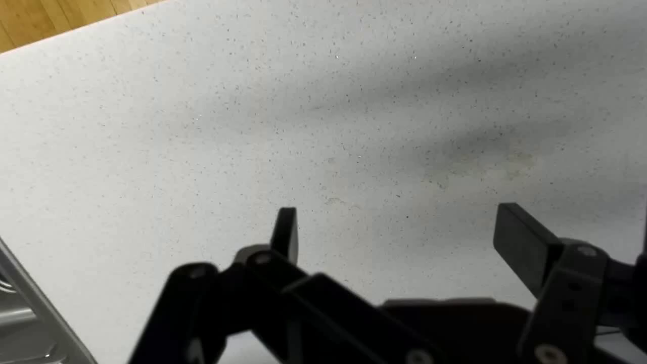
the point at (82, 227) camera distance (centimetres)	55
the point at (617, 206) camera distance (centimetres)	49
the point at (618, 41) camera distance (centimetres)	40
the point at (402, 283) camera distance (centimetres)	56
